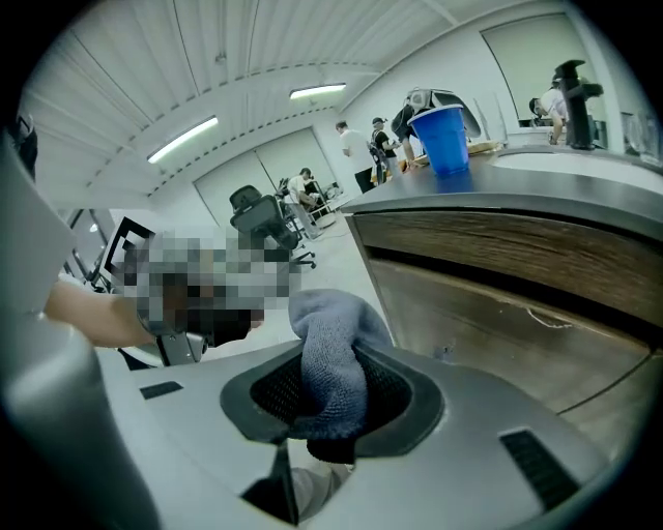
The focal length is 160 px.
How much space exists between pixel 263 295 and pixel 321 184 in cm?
468.4

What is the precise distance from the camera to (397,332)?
34.7 centimetres

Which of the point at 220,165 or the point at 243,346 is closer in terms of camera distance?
the point at 243,346

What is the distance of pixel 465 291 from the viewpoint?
0.445 ft

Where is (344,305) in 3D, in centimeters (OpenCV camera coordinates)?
(0.8, 2.8, 10.7)

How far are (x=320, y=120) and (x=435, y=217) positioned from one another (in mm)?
5279

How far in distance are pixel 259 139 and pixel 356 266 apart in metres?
4.072

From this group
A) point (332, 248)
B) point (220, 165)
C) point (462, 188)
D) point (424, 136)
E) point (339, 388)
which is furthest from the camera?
point (220, 165)

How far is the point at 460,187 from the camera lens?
0.335 feet

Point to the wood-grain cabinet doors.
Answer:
(518, 310)

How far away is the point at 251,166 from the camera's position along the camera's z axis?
3.309 meters

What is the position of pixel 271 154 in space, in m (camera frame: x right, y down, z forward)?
(-1.574, -2.864, 3.435)

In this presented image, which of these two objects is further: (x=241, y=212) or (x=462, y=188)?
(x=241, y=212)

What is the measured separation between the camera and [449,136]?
0.122m

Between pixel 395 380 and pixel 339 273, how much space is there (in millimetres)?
1515

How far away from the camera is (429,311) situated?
0.205 meters

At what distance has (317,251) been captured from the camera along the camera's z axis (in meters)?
2.358

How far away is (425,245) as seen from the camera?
0.150 metres
